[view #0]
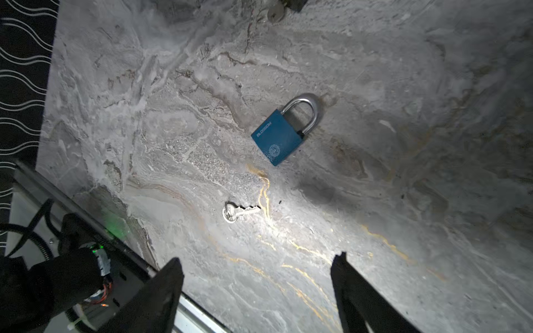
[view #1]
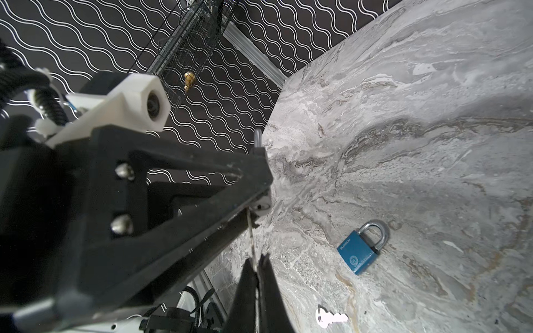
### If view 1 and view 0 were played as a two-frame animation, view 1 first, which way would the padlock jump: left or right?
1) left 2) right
1) left

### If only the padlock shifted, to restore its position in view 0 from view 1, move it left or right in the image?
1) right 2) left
2) left

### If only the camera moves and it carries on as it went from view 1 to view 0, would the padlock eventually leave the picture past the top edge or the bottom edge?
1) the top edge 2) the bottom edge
1) the top edge

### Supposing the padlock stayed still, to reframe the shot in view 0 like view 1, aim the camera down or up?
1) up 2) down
1) up

